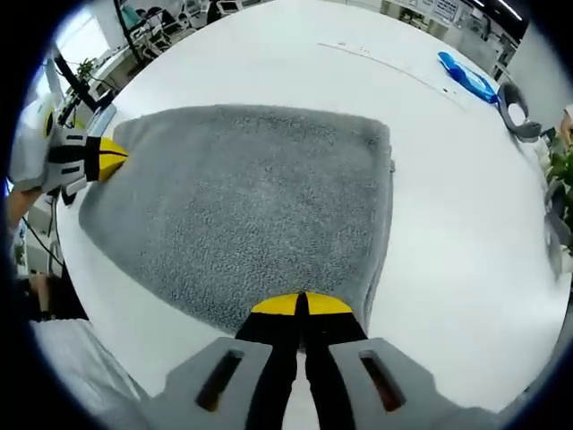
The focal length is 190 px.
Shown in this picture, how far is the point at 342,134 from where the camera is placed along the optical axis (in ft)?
0.482

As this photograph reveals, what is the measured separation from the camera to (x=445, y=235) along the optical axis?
134mm

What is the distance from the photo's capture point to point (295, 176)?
0.136 m

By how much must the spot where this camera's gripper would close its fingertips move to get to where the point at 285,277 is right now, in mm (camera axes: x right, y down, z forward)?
(-18, -12, -13)

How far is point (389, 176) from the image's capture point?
0.464 feet

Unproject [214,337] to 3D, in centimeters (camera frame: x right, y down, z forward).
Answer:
(-6.5, 10.1, 11.4)

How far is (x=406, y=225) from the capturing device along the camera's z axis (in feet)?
0.453

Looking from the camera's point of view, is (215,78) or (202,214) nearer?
(202,214)

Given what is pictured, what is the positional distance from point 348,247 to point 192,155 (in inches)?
5.92

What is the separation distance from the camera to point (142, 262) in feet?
0.382

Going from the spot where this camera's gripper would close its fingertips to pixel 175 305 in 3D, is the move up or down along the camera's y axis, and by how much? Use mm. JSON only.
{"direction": "down", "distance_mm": 19}

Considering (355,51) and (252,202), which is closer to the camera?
(252,202)

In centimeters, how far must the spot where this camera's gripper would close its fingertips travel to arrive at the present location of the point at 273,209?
6.2

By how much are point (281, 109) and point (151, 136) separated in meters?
0.159

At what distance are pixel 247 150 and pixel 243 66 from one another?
0.182 metres

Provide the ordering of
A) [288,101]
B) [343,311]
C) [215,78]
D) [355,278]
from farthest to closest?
1. [215,78]
2. [288,101]
3. [355,278]
4. [343,311]

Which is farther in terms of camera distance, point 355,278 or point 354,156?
point 354,156

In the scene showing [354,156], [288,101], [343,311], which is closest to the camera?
[343,311]

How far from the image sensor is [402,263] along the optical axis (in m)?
0.129

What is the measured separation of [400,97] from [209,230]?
26.4cm

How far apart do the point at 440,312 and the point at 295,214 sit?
158 mm

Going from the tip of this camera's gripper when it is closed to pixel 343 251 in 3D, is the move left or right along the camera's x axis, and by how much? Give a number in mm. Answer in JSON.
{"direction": "right", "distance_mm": 20}

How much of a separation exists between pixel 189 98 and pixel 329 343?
29.2cm

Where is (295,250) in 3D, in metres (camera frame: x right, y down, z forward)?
(-0.001, 0.026, 0.120)

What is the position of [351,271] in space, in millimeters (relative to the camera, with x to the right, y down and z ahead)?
(36, 41, 115)

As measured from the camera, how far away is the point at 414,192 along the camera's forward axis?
5.78 inches

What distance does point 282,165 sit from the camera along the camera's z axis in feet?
0.455
